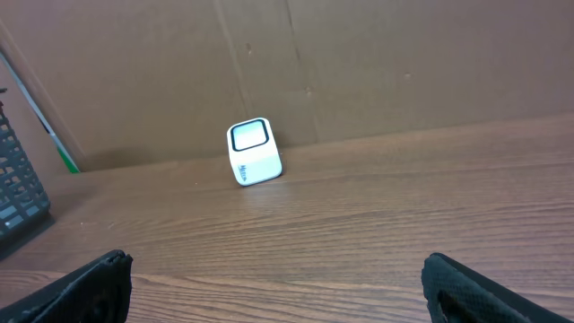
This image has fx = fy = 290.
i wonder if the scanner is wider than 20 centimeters nope
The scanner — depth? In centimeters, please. 53.4 centimeters
